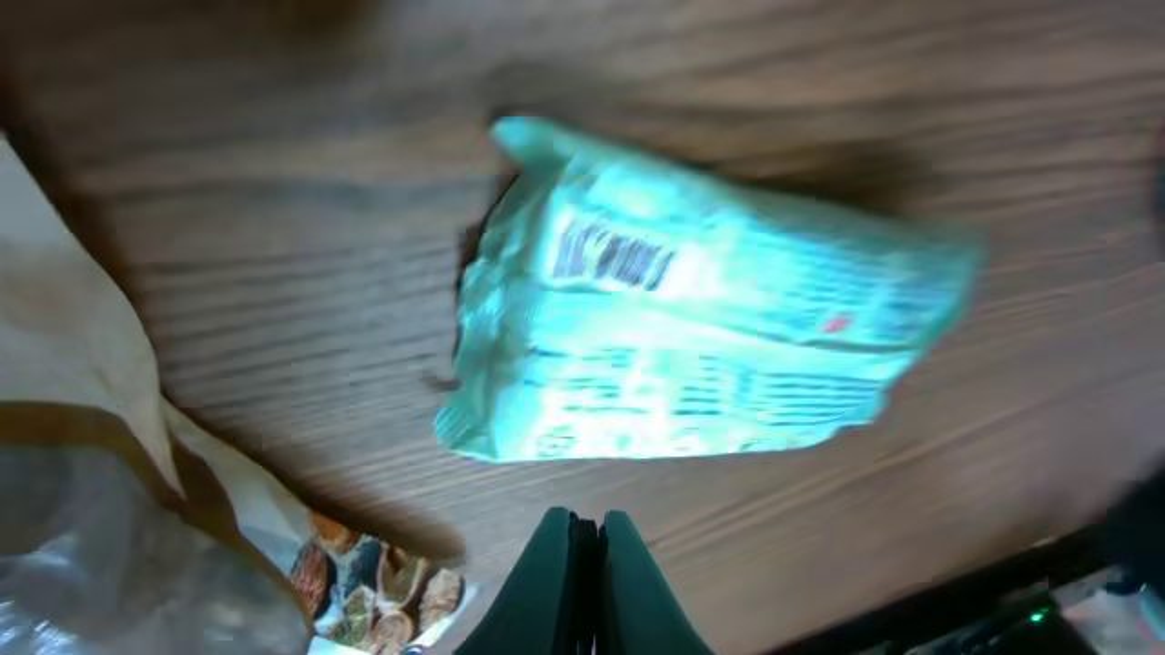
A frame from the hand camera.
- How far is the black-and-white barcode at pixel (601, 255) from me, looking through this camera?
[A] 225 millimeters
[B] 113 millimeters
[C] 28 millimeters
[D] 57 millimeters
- B
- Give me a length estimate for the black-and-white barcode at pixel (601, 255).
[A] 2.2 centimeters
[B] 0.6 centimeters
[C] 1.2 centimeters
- A
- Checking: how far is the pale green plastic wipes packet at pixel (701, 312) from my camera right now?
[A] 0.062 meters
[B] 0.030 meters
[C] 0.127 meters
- C
